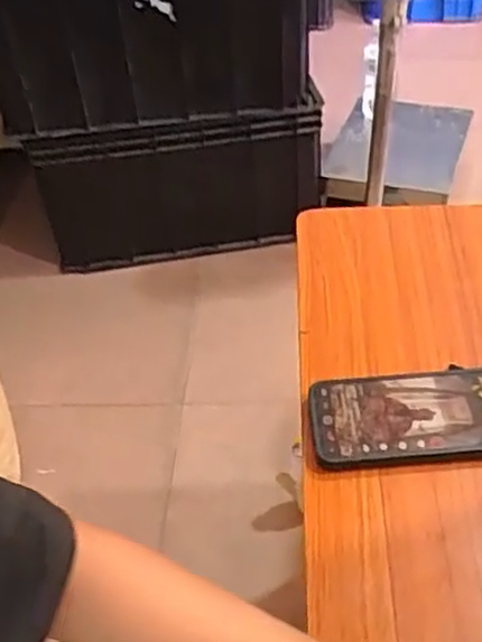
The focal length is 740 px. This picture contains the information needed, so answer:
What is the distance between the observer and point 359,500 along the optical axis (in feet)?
1.65

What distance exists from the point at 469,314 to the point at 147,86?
1090 millimetres

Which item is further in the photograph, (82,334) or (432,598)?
(82,334)

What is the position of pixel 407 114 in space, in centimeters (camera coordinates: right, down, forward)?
(45.1, -53.0, 205.0)

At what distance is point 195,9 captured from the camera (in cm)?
150.0

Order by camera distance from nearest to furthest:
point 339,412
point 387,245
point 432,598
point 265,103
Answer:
point 432,598
point 339,412
point 387,245
point 265,103

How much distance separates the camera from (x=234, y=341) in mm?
1576

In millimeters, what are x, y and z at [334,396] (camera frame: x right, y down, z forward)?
(73, 60, 562)

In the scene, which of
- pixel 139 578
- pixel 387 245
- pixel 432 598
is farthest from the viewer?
pixel 387 245

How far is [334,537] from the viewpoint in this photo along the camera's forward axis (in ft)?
1.56

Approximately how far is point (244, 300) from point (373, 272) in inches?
38.43

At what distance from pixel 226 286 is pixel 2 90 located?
0.56 metres

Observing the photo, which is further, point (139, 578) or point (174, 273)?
point (174, 273)

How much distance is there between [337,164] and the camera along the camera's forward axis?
1.90 meters

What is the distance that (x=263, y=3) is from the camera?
4.998 ft

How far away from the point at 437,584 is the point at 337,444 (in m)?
0.12

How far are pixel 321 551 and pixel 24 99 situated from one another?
4.284 ft

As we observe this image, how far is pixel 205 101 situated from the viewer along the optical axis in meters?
1.60

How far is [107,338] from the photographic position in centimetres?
168.7

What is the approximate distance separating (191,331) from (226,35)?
1.891 ft

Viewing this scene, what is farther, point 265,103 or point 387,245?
point 265,103

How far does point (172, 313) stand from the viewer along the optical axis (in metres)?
1.71

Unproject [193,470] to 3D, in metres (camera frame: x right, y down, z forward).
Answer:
(-0.082, 0.271, 1.311)
